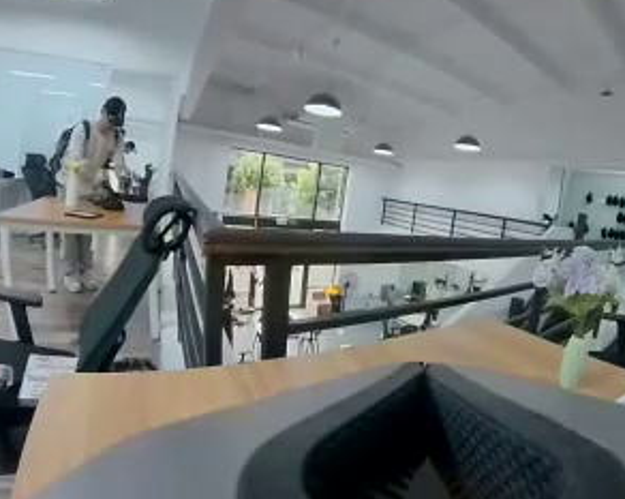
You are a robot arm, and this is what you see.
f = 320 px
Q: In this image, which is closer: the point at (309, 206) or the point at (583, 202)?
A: point at (583, 202)
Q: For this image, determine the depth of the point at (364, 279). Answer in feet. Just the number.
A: 24.4
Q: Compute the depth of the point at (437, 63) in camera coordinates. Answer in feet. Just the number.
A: 14.8
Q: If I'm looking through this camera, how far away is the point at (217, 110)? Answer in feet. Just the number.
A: 21.4
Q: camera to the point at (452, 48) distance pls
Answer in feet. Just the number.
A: 13.5
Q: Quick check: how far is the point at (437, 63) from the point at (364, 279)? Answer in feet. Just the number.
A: 15.9
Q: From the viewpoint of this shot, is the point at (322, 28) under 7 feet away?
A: no
